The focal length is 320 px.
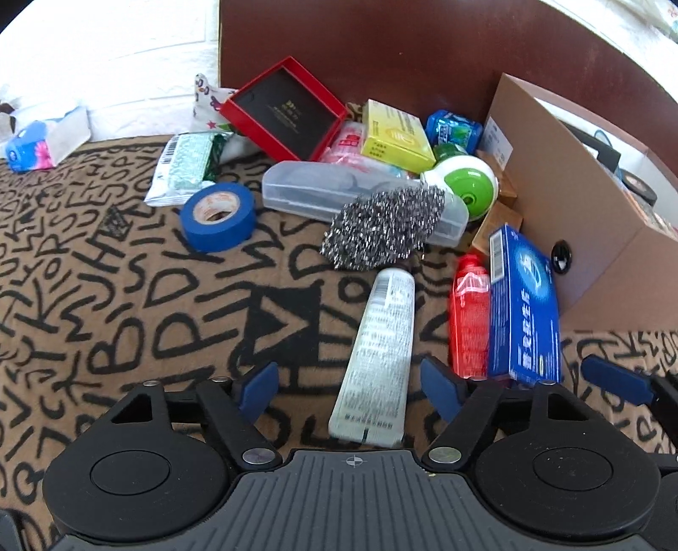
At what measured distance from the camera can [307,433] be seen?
146 millimetres

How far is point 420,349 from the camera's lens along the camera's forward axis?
18.4 centimetres

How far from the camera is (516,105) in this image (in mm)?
253

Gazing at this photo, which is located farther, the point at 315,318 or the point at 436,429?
the point at 315,318

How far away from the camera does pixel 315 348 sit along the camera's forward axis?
177 millimetres

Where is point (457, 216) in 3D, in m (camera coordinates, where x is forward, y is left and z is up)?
(0.220, -0.077, 0.053)

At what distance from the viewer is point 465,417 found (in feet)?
0.251

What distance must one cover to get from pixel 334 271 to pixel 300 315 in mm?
42

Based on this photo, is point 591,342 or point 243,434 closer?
point 243,434

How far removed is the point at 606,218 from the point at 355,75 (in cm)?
30.2

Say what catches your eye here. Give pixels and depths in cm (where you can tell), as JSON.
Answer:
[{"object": "tissue pack", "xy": [43, 140]}, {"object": "clear case", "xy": [305, 190]}, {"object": "yellow box", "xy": [393, 135], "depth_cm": 26.9}, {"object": "red-framed box", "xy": [284, 114], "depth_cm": 27.7}, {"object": "brown headboard", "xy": [381, 51], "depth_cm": 28.3}, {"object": "blue tape roll", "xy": [218, 216], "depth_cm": 21.1}]

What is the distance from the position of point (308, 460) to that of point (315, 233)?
0.623 ft

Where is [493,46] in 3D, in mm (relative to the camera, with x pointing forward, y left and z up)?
(260, -164, 281)

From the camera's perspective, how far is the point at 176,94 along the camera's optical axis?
12.55 inches

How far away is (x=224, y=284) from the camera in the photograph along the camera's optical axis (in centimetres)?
19.6

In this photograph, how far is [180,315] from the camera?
17.7 centimetres

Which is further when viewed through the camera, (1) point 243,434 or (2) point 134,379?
(2) point 134,379

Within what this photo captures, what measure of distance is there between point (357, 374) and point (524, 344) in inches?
3.76
